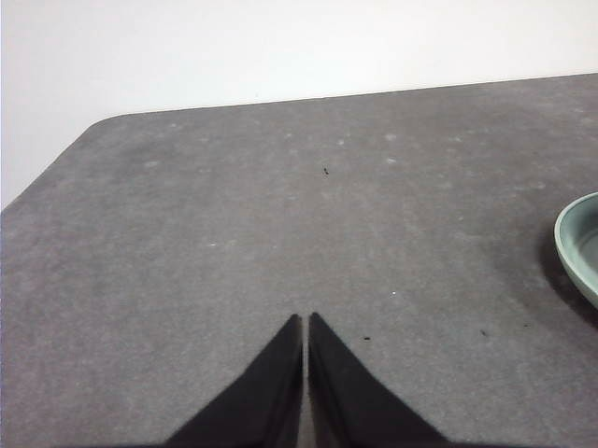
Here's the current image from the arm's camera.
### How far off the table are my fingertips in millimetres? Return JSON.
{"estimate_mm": 117}

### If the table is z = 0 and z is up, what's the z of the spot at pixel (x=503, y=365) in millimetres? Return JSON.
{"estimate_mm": 0}

